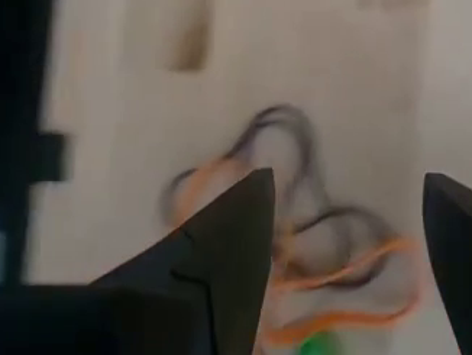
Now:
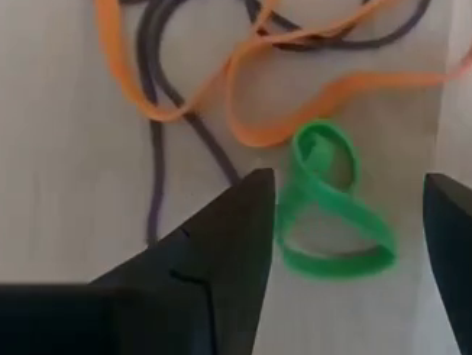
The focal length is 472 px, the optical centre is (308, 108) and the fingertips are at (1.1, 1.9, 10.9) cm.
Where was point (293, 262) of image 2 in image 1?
out of view
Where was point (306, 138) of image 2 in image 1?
[306, 347]
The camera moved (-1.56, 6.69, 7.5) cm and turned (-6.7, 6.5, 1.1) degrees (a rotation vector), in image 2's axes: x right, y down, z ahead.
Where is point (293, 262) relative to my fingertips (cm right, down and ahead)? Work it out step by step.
In image 1: out of view, so can't triangulate
Estimated depth: about 12.5 cm
Right of the camera = (x - centre x) * depth / focal length = (293 - 308) * 12.5 / 472 = -0.4 cm
Down from the camera = (y - centre y) * depth / focal length = (262 - 108) * 12.5 / 472 = 4.1 cm
Offset = (right, down, depth) - fingertips = (-0.4, 4.1, 12.5) - (1.1, 1.9, 10.9) = (-1.5, 2.2, 1.6) cm
Between the fingers? no
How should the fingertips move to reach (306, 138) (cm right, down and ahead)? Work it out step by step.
In image 1: (306, 347)
Lens distortion: small
With the camera's turn undone = (306, 347) rotated by (6.7, -6.5, -1.1) degrees = (257, 283)
Parallax in y = 283 - 138 = 145 px
Pixels from centre = 283 - 108 = 175 px
Depth = (focal length * move down - pixels from centre * move ahead) / parallax = (472 * 6.69 - 175 * 7.5) / 145 = (3157.68 - 1312.5) / 145 = 1845.18 / 145 = 12.7 cm
Right of the camera = (x - centre x) * depth / focal length = (306 - 308) * 12.7 / 472 = -0.1 cm
Down from the camera = (y - centre y) * depth / focal length = (138 - 108) * 12.7 / 472 = 0.8 cm
Offset = (right, down, depth) - fingertips = (-0.1, 0.8, 12.7) - (1.1, 1.9, 10.9) = (-1.2, -1.1, 1.8) cm
Between the fingers? no
